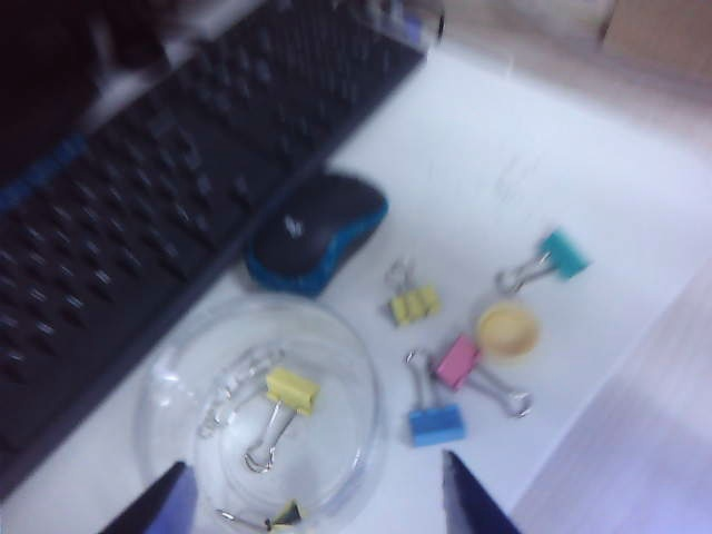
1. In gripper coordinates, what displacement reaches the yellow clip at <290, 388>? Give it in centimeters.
left 3.0 cm, down 9.8 cm, forward 13.0 cm
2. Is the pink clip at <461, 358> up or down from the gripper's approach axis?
down
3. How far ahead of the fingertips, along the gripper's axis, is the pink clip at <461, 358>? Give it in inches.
5.6 in
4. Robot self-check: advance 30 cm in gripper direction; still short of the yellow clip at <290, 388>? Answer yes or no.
no
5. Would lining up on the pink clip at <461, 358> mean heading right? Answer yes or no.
yes
